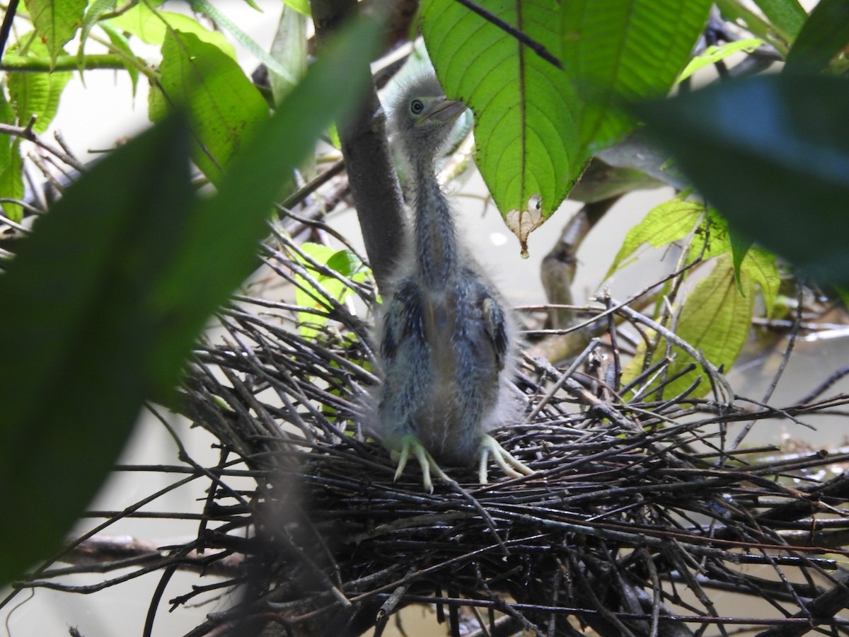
Query: Which is at less depth: the sunlit leaf at 209,100 or the bird at 441,320? Tell me briefly.
Result: The sunlit leaf is nearer the lens.
Query: In the actual world, the sunlit leaf at 209,100 is how far from the bird at 441,320? Tell me briefly.
Result: About 0.218 m, straight-line.
Query: Edge to edge, how wide is the bird at 441,320? Tell me briefly.
Result: Around 0.091 m, I'd say.
Query: Would a ruler show the sunlit leaf at 209,100 as wider than 0.097 m? True or false?
Result: False
Query: Work out how long the bird at 441,320 is. Tell me briefly.
Result: That's around 0.281 m.
